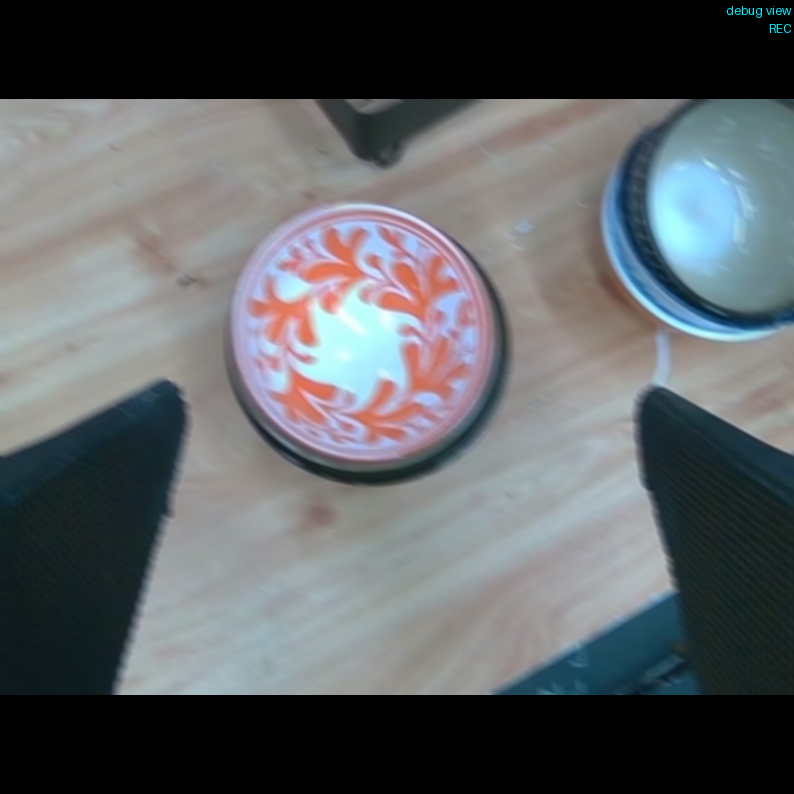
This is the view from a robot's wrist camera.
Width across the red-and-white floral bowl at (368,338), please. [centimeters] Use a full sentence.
The width of the red-and-white floral bowl at (368,338) is 12.6 cm.

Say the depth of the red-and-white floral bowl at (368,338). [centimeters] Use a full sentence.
The estimated depth of the red-and-white floral bowl at (368,338) from the camera is 37.7 cm.

